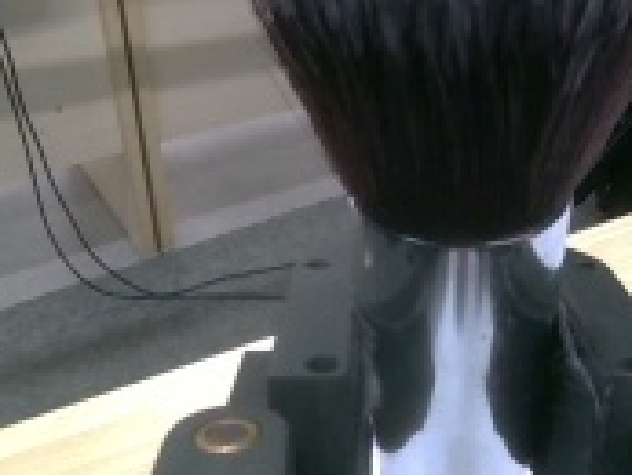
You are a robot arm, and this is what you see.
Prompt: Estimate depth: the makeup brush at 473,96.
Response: 2.7 inches.

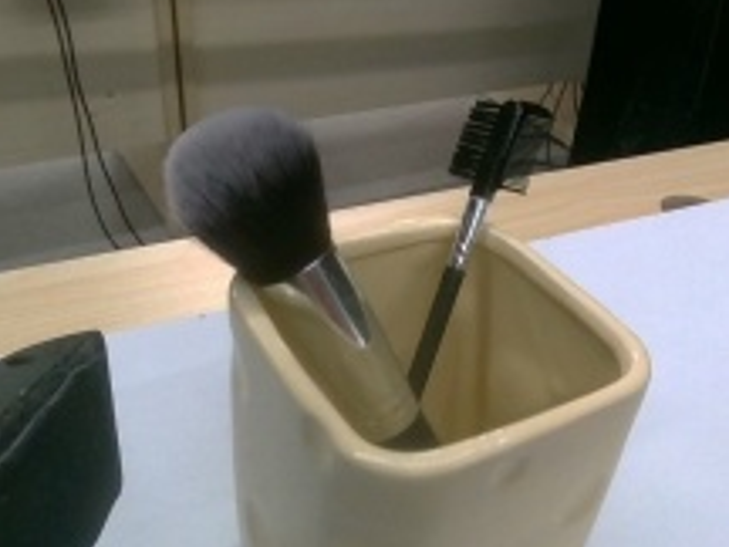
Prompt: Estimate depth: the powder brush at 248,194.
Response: 6.1 inches.

